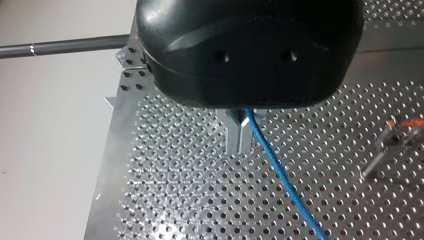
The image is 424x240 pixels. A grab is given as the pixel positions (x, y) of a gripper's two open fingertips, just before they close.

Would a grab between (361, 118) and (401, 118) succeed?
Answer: No

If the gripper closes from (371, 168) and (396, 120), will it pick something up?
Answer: Yes

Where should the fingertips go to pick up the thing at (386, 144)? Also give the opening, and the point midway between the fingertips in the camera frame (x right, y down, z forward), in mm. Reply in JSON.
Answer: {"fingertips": [[366, 147], [407, 148]], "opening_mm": 44, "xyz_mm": [198, 25, 351]}

